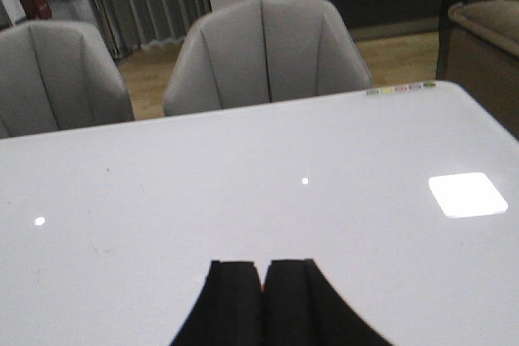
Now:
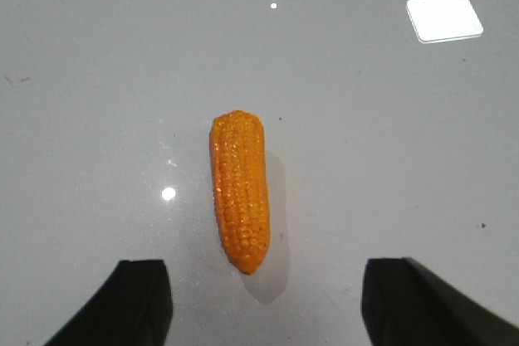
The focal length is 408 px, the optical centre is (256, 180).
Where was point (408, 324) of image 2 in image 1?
on the gripper
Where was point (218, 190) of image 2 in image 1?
hidden
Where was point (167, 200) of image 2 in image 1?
out of view
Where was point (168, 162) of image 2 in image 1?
hidden
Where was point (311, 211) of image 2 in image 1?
out of view
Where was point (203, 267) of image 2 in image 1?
out of view
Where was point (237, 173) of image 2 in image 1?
hidden
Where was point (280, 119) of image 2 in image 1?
hidden
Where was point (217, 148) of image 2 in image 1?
hidden
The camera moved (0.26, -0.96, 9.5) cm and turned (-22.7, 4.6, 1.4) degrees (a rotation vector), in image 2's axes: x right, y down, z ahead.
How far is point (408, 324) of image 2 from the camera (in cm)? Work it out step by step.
Match in image 1: it moves with the camera, so can't triangulate
Depth by eye ≈ 8.6 cm
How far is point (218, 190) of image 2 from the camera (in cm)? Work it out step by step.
Match in image 1: hidden, so can't triangulate
Depth by eye ≈ 30.1 cm
